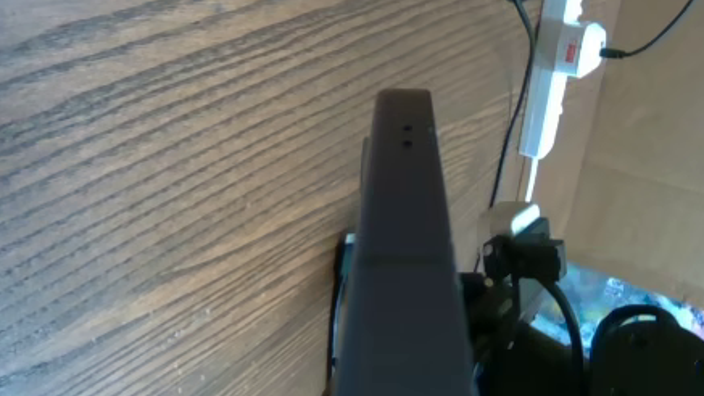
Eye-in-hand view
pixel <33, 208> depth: 172 mm
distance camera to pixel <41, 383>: 192 mm
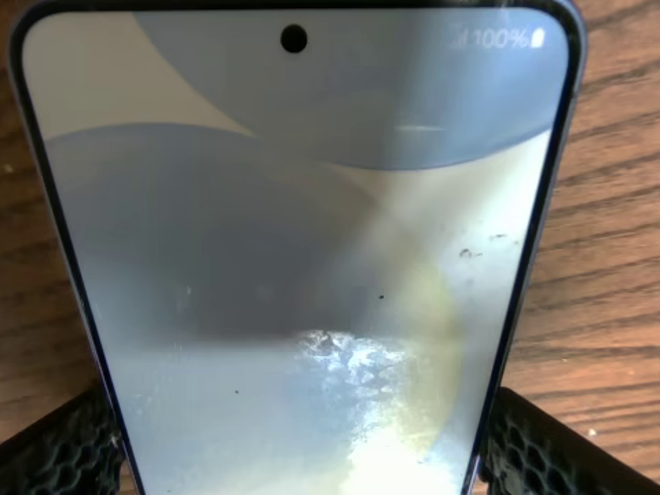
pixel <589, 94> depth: 72 mm
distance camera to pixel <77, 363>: 89 mm
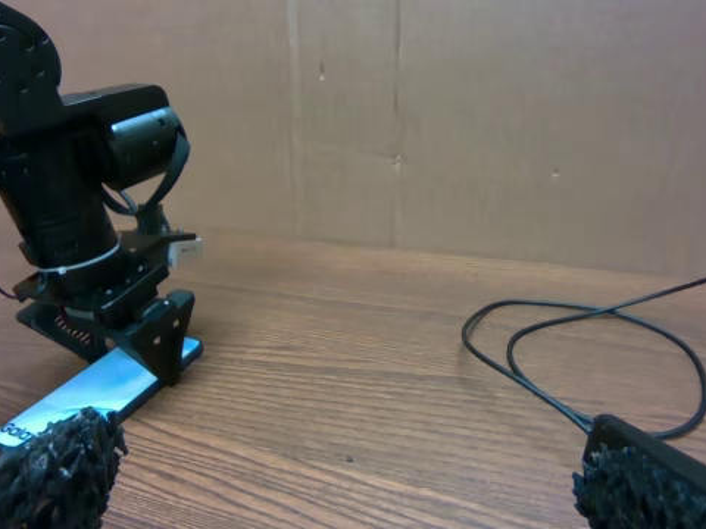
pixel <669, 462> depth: 72 mm
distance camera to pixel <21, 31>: 268 mm
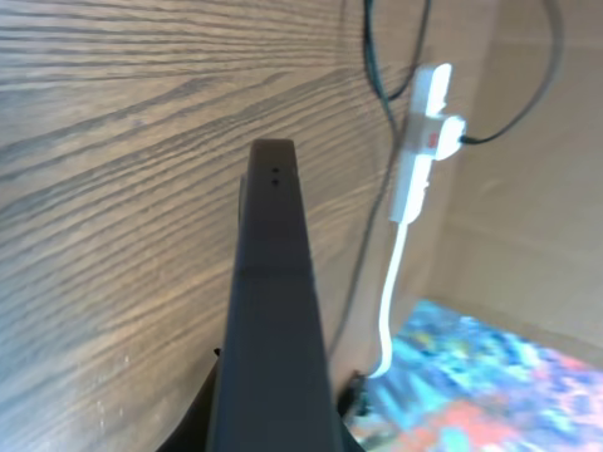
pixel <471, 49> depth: 686 mm
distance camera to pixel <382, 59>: 401 mm
